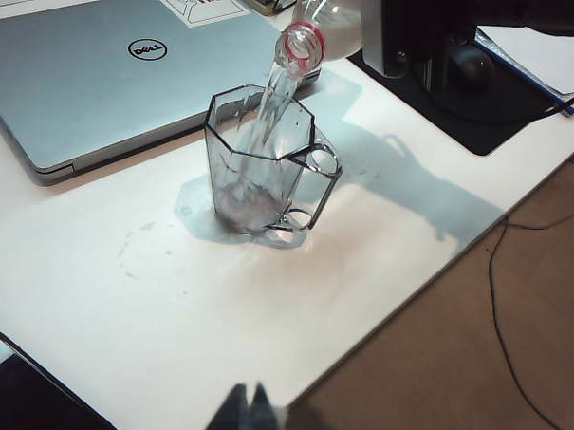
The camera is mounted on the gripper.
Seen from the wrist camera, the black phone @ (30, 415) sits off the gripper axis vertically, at 5.6 in down.
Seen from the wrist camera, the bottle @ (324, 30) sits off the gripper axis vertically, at 2.1 in up.
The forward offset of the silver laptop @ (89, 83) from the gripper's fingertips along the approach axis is 14.6 in.
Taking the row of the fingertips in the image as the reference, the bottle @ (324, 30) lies above it.
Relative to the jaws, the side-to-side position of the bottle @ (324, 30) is 1.2 in to the right.
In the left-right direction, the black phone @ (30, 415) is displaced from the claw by 5.8 in to the left.
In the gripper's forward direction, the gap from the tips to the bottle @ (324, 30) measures 10.4 in.
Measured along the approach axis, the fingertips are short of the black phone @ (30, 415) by 4.1 in.
